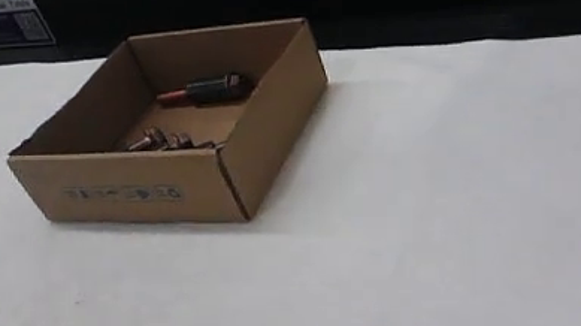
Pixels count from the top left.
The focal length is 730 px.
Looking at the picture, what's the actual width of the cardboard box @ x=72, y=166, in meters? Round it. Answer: 0.18
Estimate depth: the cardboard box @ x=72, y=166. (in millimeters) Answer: 436
